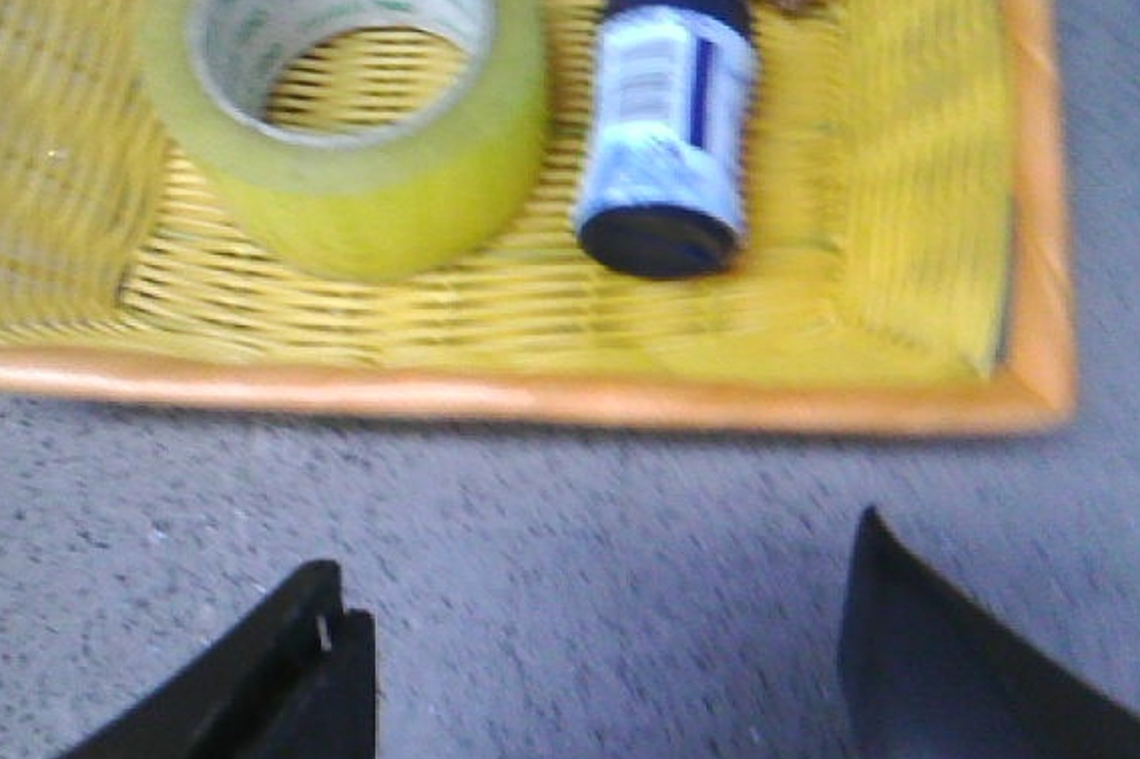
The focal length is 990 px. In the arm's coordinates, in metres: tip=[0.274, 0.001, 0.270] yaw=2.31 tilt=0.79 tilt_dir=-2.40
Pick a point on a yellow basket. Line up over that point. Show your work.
Yellow basket: at (546, 396)
Spot straight below the gripper: (609, 732)
Error right in the image ≈ -0.011 m
Error up in the image ≈ 0.065 m
Image right, in the arm's axes = (cos(yaw), sin(yaw)) = (cos(2.31), sin(2.31)) = (-0.674, 0.739)
Image up, in the arm's axes = (-sin(yaw), cos(yaw)) = (-0.739, -0.674)
Move = error right × image right + error up × image up = -0.011 × (-0.674, 0.739) + 0.065 × (-0.739, -0.674) = (-0.041, -0.052) m
Goal = tip + move = (0.274, 0.001) + (-0.041, -0.052) = (0.233, -0.051) m
Distance to move = √((-0.041)² + (-0.052)²) = 0.066 m
Lined up to begin with (within 0.02 m)? 0.066 ≥ 0.02, so no
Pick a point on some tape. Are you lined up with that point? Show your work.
Tape: at (360, 85)
Spot straight below the gripper: (609, 732)
Error right in the image ≈ -0.075 m
Error up in the image ≈ 0.200 m
Image right, in the arm's axes = (cos(yaw), sin(yaw)) = (cos(2.31), sin(2.31)) = (-0.674, 0.739)
Image up, in the arm's axes = (-sin(yaw), cos(yaw)) = (-0.739, -0.674)
Move = error right × image right + error up × image up = -0.075 × (-0.674, 0.739) + 0.200 × (-0.739, -0.674) = (-0.097, -0.190) m
Goal = tip + move = (0.274, 0.001) + (-0.097, -0.190) = (0.177, -0.189) m
Distance to move = √((-0.097)² + (-0.190)²) = 0.213 m
Lined up (within 0.02 m)? 0.213 ≥ 0.02, so no
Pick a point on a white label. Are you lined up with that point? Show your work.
White label: at (665, 117)
Spot straight below the gripper: (609, 732)
Error right in the image ≈ 0.021 m
Error up in the image ≈ 0.149 m
Image right, in the arm's axes = (cos(yaw), sin(yaw)) = (cos(2.31), sin(2.31)) = (-0.674, 0.739)
Image up, in the arm's axes = (-sin(yaw), cos(yaw)) = (-0.739, -0.674)
Move = error right × image right + error up × image up = 0.021 × (-0.674, 0.739) + 0.149 × (-0.739, -0.674) = (-0.124, -0.085) m
Goal = tip + move = (0.274, 0.001) + (-0.124, -0.085) = (0.150, -0.084) m
Distance to move = √((-0.124)² + (-0.085)²) = 0.150 m
Lined up (within 0.02 m)? 0.150 ≥ 0.02, so no
